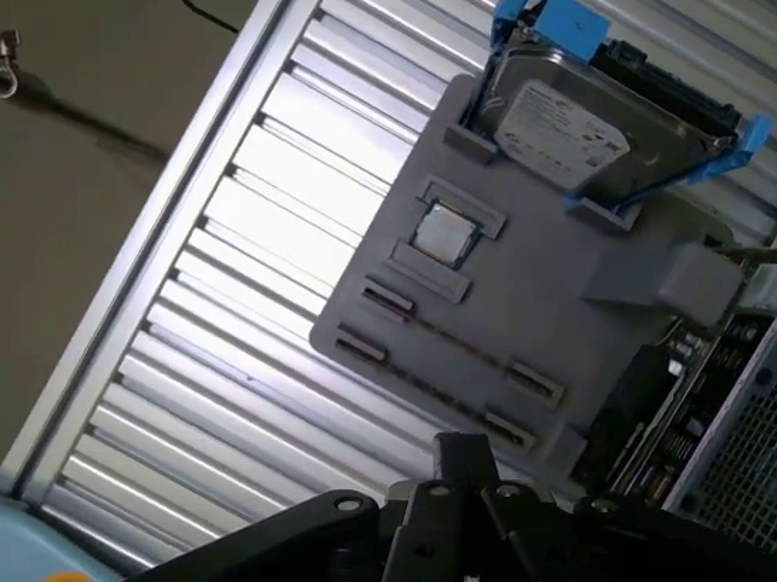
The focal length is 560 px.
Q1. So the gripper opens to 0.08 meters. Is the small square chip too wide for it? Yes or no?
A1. No

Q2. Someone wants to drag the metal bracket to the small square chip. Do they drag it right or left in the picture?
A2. Left

